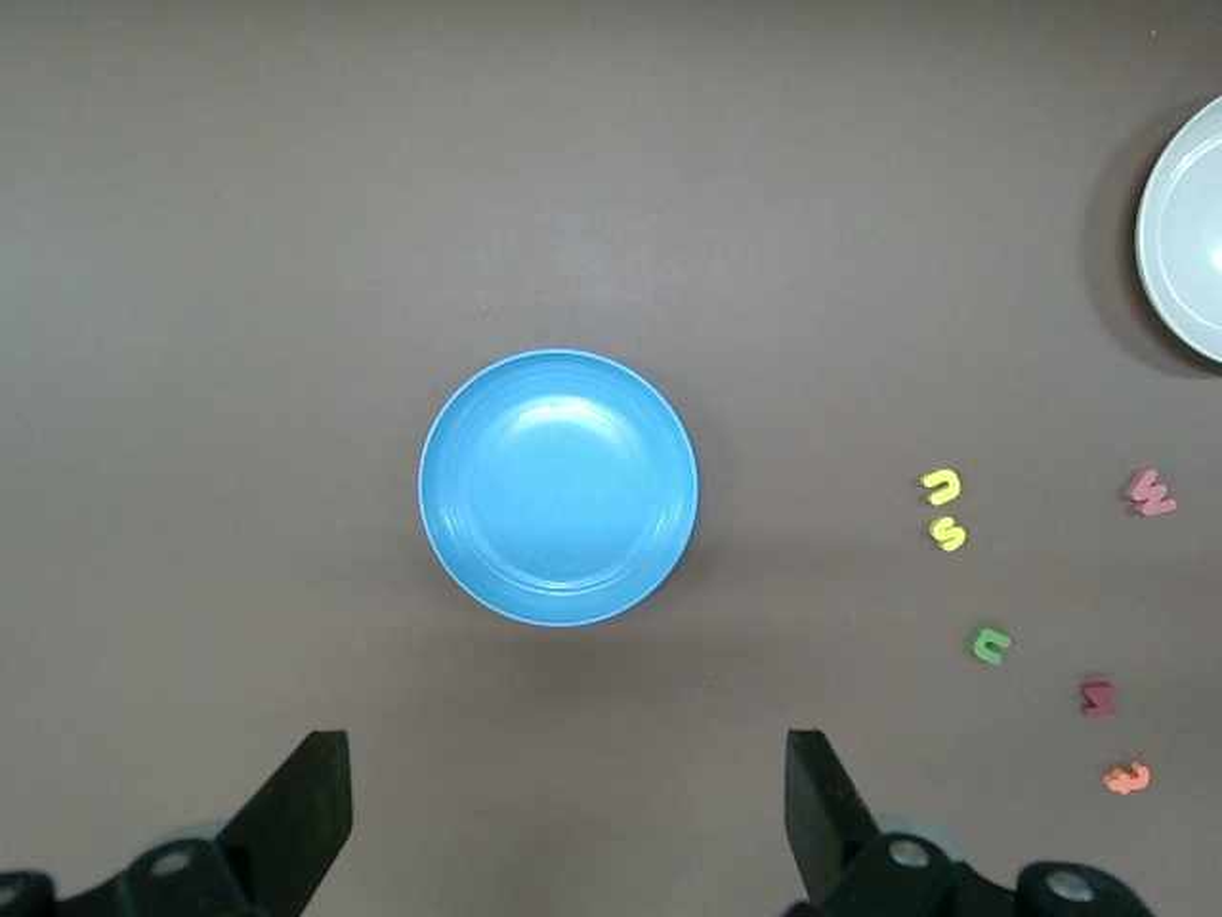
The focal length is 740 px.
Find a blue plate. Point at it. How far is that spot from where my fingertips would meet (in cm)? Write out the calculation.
Where the fingertips would meet: at (570, 746), depth ≈ 16.4 cm
Blue plate: at (558, 463), depth ≈ 54.1 cm
Ahead = object depth - fingertip depth = 54.1 - 16.4 = 37.7 cm
Right of the fingertips ≈ -3.2 cm
Down from the fingertips ≈ -6.5 cm
Distance = √(ahead² + right² + down²) = √(37.7² + (-3.2)² + (-6.5)²) = 38.4 cm
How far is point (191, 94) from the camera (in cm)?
52.3
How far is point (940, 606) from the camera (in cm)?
55.2
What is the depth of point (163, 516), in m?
0.554
